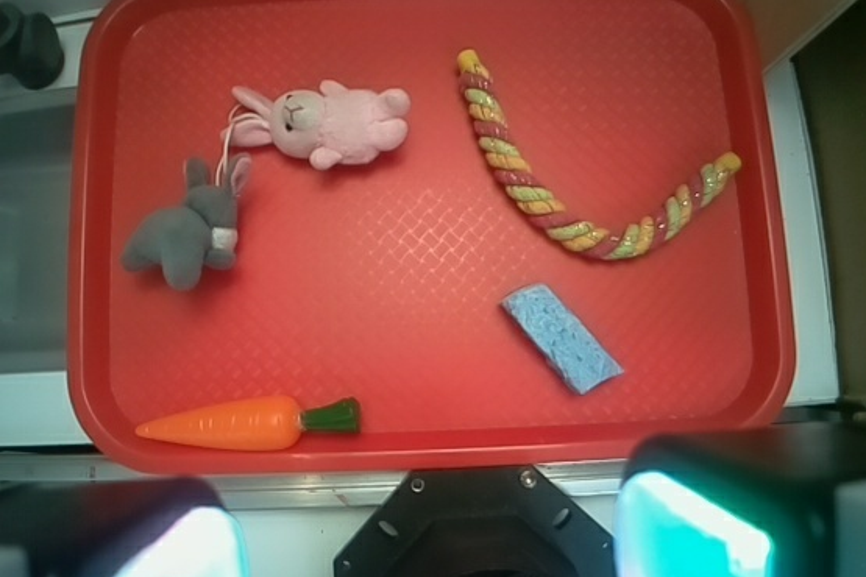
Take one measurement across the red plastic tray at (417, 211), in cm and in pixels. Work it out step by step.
Actual size ≈ 42.4 cm
Edges: (71, 223), (777, 200)
Size in the image = √((777 − 71)² + (223 − 200)²) = 706 px
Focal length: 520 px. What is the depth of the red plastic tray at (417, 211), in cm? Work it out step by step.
Distance = focal length × actual size / size in the image = 520 × 42.4 / 706 = 31.2 cm
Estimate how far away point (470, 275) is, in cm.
30.7
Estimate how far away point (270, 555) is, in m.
0.292
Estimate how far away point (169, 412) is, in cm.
29.5
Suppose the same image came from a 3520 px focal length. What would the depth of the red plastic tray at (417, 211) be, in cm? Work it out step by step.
Distance = focal length × actual size / size in the image = 3520 × 42.4 / 706 = 211.4 cm
